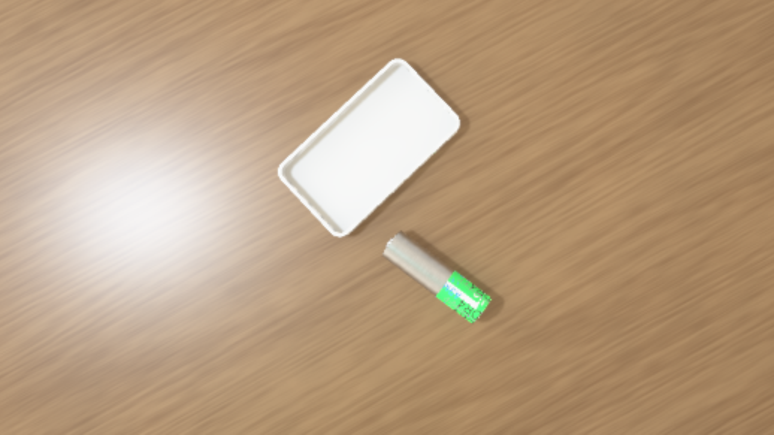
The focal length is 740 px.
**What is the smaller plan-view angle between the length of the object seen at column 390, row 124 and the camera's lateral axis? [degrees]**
43

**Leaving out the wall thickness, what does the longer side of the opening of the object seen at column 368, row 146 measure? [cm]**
9.6

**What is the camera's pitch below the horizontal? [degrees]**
84

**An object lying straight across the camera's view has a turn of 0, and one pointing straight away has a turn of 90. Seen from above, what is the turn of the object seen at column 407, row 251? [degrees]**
37

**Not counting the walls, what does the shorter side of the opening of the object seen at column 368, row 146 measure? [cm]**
5.2

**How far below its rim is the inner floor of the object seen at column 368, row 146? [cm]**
0.8

